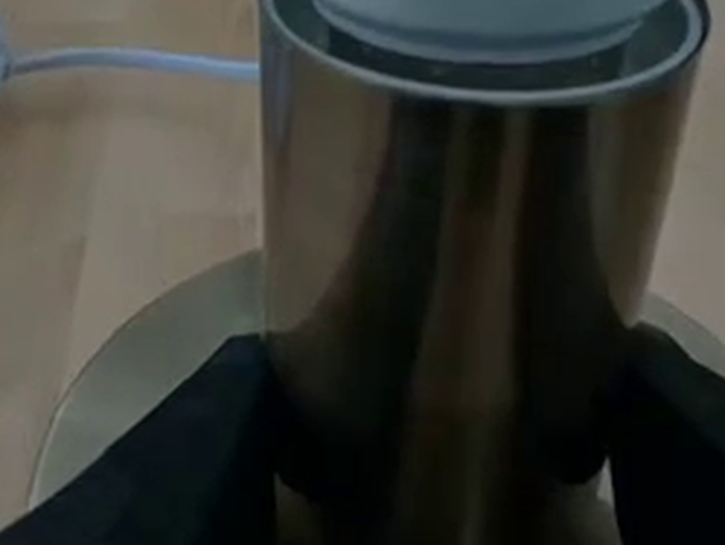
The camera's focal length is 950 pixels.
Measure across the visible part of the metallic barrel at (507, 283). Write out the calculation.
Actual size ≈ 3.5 cm
Endpoints: (266, 266), (640, 293)
Apparent size = √((640 - 266)² + (293 - 266)²) = 375 px
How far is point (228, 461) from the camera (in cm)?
7.4
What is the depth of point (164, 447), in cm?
7.6
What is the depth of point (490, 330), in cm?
8.0
